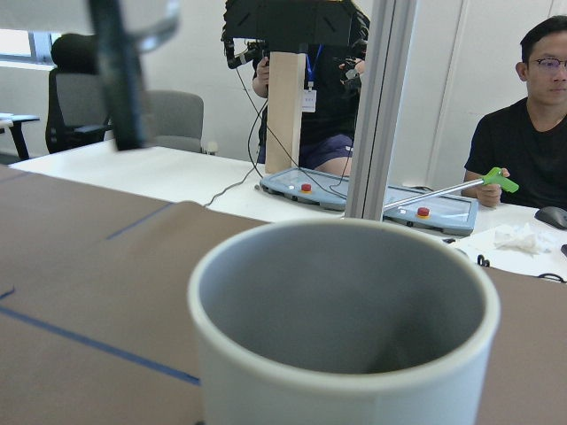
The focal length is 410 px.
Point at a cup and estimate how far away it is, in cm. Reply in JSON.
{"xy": [346, 390], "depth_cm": 11.1}
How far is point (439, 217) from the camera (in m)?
1.06
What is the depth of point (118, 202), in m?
0.84
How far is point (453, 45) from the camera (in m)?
2.23
